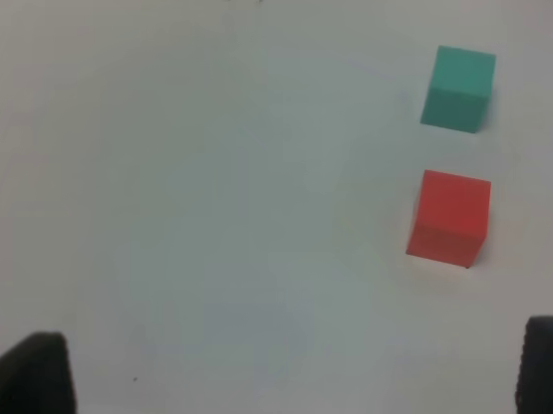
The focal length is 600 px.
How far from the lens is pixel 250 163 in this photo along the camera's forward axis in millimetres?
418

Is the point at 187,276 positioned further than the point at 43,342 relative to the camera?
Yes

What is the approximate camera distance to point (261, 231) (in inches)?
15.20

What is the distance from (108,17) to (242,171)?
0.205 m

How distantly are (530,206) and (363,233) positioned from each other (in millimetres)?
111

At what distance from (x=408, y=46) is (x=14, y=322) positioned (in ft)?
1.150

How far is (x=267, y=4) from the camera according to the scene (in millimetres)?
517

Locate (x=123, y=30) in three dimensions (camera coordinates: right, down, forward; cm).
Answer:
(-12.8, -14.7, 50.0)

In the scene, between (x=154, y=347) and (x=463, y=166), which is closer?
(x=154, y=347)

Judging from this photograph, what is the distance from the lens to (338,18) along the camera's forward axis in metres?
0.504

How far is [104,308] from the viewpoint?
1.170 feet

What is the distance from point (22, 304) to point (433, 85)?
11.79 inches

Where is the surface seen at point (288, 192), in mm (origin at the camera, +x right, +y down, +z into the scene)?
(8, -10, 403)

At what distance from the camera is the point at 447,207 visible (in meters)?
0.355

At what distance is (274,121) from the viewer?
44.0 cm

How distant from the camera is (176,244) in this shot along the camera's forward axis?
381 millimetres

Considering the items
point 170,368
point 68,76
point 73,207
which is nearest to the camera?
point 170,368

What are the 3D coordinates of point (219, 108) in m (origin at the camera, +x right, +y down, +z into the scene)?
(-0.042, -0.073, 0.448)

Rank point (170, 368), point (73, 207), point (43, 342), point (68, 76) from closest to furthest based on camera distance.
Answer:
point (43, 342) < point (170, 368) < point (73, 207) < point (68, 76)

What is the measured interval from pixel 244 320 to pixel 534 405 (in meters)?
0.247

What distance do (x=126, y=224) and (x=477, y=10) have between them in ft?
1.113

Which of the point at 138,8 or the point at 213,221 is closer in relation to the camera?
the point at 213,221

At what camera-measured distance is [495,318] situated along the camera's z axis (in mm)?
350
